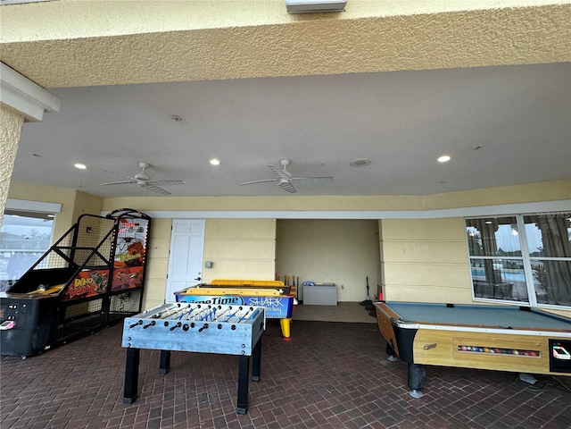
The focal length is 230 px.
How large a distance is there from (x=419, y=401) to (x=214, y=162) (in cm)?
391

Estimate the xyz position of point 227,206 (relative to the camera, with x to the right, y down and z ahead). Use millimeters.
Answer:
(-1420, -184, 5699)

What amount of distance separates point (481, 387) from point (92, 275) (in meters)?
6.23

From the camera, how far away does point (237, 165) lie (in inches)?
144

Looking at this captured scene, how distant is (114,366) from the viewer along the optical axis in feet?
10.4

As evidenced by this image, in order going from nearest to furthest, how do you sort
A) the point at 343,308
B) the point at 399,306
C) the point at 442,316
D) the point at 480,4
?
1. the point at 480,4
2. the point at 442,316
3. the point at 399,306
4. the point at 343,308

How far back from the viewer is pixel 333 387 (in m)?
2.79

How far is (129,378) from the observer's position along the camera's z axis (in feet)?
8.02

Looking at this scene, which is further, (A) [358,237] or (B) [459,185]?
(A) [358,237]

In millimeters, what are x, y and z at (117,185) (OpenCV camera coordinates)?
(-3507, -605, 4891)

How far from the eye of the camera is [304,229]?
25.7 feet

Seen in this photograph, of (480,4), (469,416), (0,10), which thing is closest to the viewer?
(480,4)

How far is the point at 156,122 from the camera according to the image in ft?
8.16

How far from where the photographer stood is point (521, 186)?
14.0 feet

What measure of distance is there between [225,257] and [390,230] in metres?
3.88

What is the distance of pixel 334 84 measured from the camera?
74.6 inches

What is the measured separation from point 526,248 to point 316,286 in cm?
473

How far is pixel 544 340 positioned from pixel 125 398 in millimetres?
4363

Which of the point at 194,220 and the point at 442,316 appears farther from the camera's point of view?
the point at 194,220

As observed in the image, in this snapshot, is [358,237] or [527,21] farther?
[358,237]

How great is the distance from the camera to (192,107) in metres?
2.21

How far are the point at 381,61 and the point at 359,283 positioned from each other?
716 centimetres

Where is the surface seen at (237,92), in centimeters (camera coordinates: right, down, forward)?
(-40, -103, 199)
